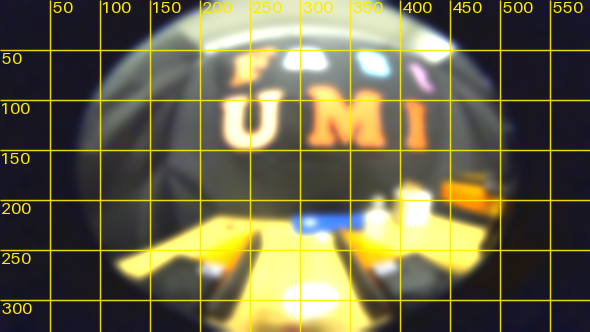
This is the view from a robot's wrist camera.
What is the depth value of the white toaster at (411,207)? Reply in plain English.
Approximately 43.0 centimetres.

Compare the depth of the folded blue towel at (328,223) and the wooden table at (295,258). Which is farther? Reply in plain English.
The folded blue towel is deeper.

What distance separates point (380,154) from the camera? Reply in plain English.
I'd estimate 60.7 centimetres.

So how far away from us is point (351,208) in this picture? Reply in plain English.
Around 65.5 centimetres.

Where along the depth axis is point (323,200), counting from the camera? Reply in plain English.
Estimated at 66.5 centimetres.

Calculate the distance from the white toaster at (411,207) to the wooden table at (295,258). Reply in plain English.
approx 47.9 centimetres

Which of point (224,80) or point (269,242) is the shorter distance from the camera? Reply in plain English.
Point (269,242) sits closer.

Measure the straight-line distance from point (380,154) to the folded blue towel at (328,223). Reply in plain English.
Roughly 42.8 centimetres in a straight line.

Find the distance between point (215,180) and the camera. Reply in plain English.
Close to 69.0 centimetres.

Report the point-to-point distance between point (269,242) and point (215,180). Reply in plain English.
My estimate is 45.3 centimetres.

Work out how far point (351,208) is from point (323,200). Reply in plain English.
I get 14.9 centimetres.

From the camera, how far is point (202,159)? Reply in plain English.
Close to 65.6 centimetres.

